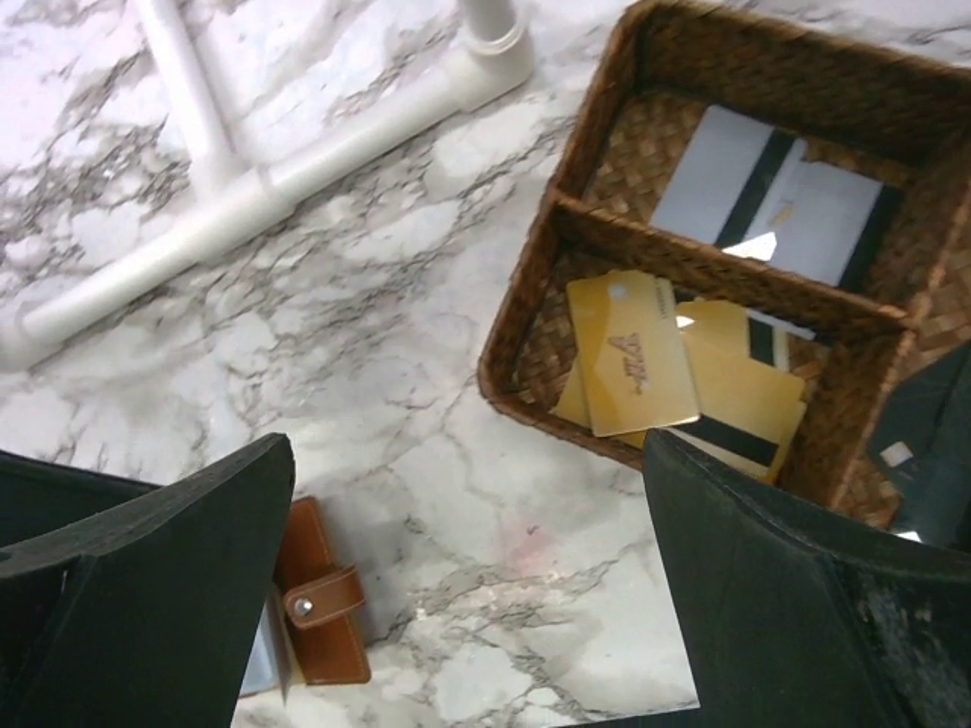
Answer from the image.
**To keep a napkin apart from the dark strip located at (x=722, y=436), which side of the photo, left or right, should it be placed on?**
Left.

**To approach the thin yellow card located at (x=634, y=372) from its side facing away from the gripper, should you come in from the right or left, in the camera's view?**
Right.

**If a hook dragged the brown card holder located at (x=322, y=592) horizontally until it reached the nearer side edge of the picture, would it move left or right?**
Left.

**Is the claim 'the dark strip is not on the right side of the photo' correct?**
No.

